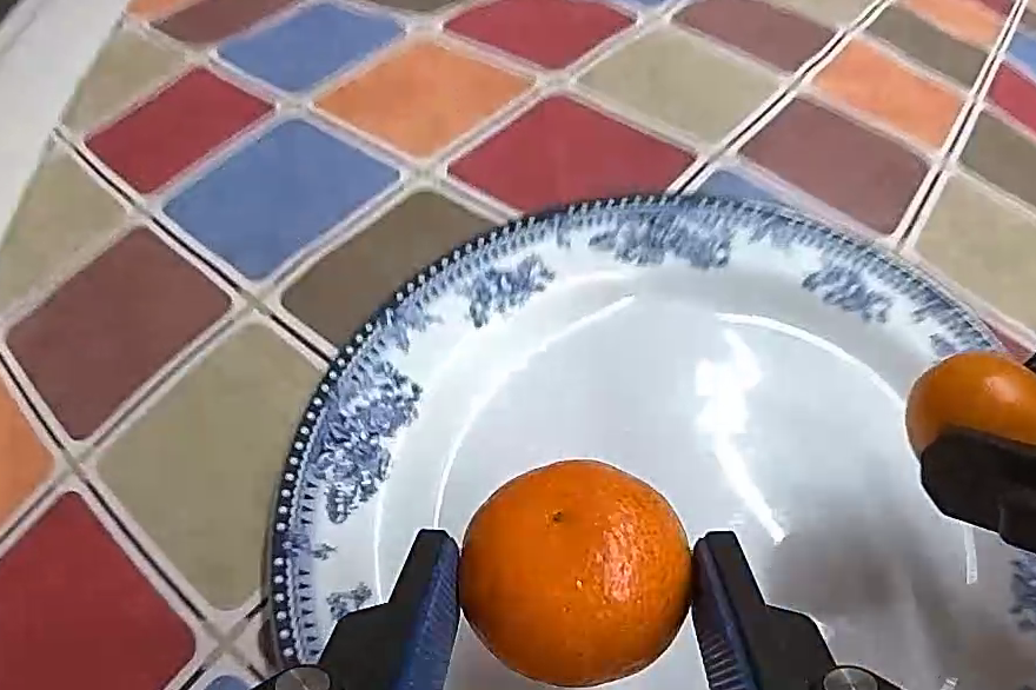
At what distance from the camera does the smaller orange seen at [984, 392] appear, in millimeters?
~131 millimeters
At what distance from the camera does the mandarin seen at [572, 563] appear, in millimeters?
~101 millimeters
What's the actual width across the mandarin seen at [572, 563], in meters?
~0.036 meters
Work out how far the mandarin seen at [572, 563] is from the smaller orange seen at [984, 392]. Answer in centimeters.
~9.2 centimeters
